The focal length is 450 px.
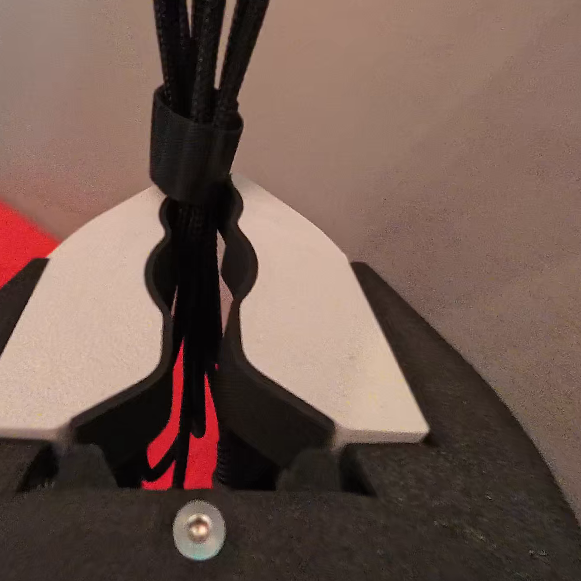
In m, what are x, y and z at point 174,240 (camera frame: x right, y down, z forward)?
(-0.031, -0.014, 0.115)

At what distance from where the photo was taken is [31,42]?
0.268m

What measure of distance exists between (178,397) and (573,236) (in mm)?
203

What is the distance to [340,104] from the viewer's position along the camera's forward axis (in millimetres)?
231

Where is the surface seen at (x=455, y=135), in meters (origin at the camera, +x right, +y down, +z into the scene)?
(0.076, -0.076, 0.224)

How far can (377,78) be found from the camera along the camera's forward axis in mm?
224

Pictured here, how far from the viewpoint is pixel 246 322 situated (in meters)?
0.082

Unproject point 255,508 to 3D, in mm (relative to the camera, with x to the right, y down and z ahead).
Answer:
(-5, 24, 56)

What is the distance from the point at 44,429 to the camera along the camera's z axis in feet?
0.201

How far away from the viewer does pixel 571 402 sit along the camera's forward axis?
0.249 metres

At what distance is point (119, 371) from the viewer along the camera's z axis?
0.230ft

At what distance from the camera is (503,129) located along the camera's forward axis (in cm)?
21.8

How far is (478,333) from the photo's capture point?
25.0 cm
